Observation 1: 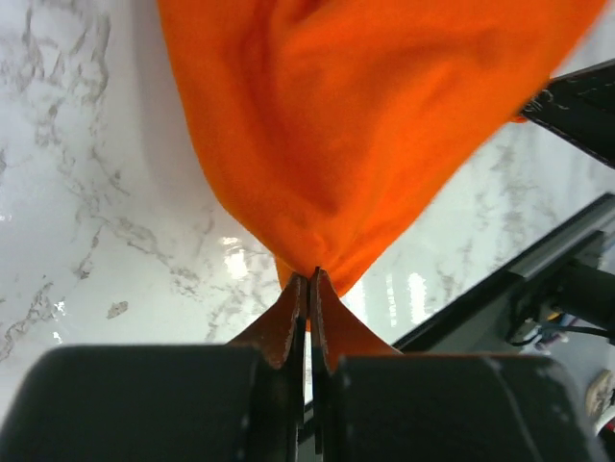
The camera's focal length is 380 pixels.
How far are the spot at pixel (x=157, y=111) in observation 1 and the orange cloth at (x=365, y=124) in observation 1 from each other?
3.7 in
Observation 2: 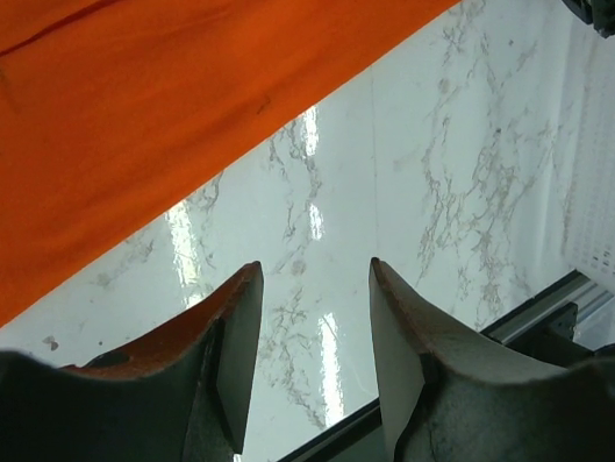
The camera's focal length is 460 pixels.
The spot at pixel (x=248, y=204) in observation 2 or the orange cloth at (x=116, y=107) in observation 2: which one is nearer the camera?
The orange cloth at (x=116, y=107) in observation 2
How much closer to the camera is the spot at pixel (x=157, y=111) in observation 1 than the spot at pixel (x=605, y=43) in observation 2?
12.2 in
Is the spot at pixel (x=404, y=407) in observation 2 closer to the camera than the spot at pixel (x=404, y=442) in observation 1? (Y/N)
N
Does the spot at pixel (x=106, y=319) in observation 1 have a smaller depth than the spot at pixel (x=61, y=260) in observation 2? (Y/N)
Y
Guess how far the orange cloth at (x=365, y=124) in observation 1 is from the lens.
6.9 in
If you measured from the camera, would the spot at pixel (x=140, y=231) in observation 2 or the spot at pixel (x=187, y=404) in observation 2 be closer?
The spot at pixel (x=187, y=404) in observation 2
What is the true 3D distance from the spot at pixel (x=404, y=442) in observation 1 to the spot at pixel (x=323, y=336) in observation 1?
2.2 in
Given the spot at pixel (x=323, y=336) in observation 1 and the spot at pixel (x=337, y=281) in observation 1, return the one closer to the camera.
The spot at pixel (x=323, y=336) in observation 1
